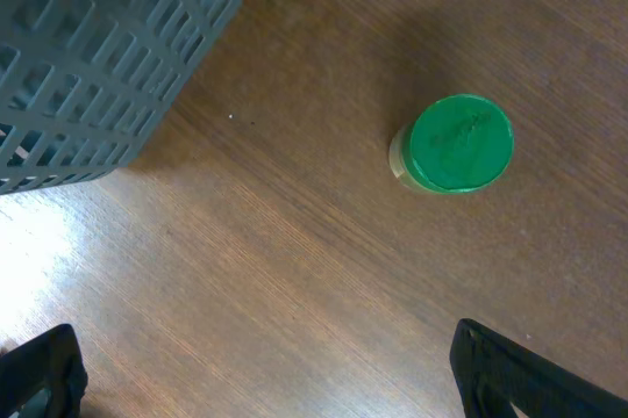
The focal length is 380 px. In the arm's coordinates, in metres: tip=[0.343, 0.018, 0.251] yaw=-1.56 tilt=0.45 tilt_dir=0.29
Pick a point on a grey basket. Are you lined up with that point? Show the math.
Grey basket: at (38, 86)
Spot straight below the gripper: (306, 240)
Gap right in the image ≈ -0.123 m
Gap up in the image ≈ 0.091 m
Image right, in the arm's axes = (cos(yaw), sin(yaw)) = (cos(-1.56), sin(-1.56)) = (0.011, -1.000)
Image up, in the arm's axes = (-sin(yaw), cos(yaw)) = (1.000, 0.011)
Move = gap right · image right + gap up · image up = -0.123 · (0.011, -1.000) + 0.091 · (1.000, 0.011) = (0.090, 0.124) m
New position = tip + move = (0.343, 0.018) + (0.090, 0.124) = (0.433, 0.142) m
Length of the move = √(0.090² + 0.124²) = 0.153 m
Lined up (within 0.02 m)? 0.153 ≥ 0.02, so no
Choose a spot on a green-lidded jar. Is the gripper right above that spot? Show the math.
Green-lidded jar: at (449, 150)
Spot straight below the gripper: (306, 240)
Gap right in the image ≈ 0.099 m
Gap up in the image ≈ 0.071 m
Image right, in the arm's axes = (cos(yaw), sin(yaw)) = (cos(-1.56), sin(-1.56)) = (0.011, -1.000)
Image up, in the arm's axes = (-sin(yaw), cos(yaw)) = (1.000, 0.011)
Move = gap right · image right + gap up · image up = 0.099 · (0.011, -1.000) + 0.071 · (1.000, 0.011) = (0.072, -0.098) m
New position = tip + move = (0.343, 0.018) + (0.072, -0.098) = (0.415, -0.080) m
Length of the move = √(0.072² + (-0.098)²) = 0.122 m
Lined up (within 0.02 m)? 0.122 ≥ 0.02, so no
